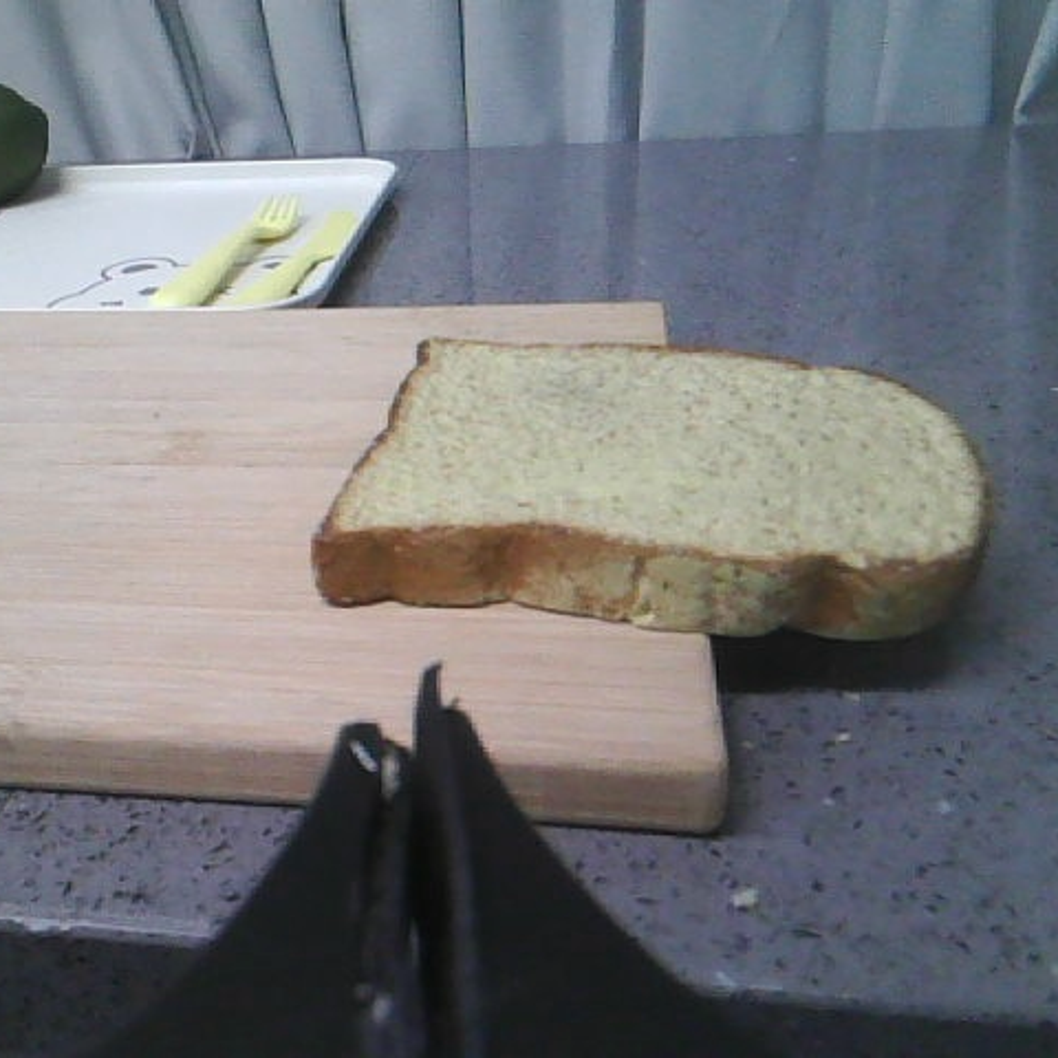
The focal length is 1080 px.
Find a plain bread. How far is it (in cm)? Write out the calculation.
Pixel: (657, 472)
Endpoints: (358, 464), (986, 514)
Span in pixels = sqrt((986 - 358)^2 + (514 - 464)^2) = 630 px
Actual span ≈ 13.8 cm
Distance from the camera = focal length * actual span / span in pixels = 1080 * 13.8 / 630 = 23.7 cm
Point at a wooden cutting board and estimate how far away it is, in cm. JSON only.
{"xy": [89, 530], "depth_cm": 28.0}
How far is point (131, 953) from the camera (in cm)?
19.1
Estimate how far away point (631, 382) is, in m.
0.297
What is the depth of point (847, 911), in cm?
18.3
